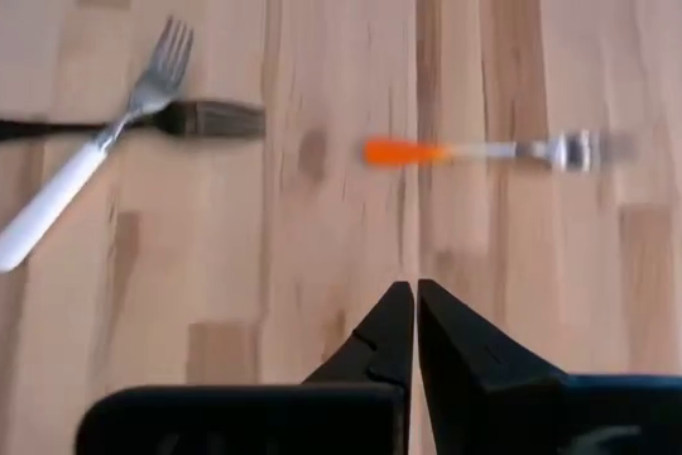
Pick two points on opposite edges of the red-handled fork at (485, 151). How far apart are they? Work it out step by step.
Real size ≈ 18.5 cm
Endpoints: (361, 151), (634, 151)
Apparent size = 634 - 361 = 273 px
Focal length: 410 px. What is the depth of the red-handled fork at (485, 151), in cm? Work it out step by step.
Distance = focal length * real size / apparent size = 410 * 18.5 / 273 = 27.8 cm
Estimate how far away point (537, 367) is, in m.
0.062
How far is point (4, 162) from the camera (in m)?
0.234
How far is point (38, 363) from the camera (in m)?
0.220
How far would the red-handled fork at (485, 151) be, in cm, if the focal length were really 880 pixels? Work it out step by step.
Distance = focal length * real size / apparent size = 880 * 18.5 / 273 = 59.6 cm
